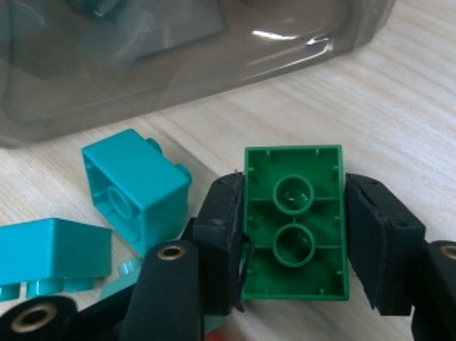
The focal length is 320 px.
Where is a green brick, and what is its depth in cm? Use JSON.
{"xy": [294, 220], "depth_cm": 9.3}
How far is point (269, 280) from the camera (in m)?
0.090
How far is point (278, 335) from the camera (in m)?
0.113
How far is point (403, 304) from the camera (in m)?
0.076
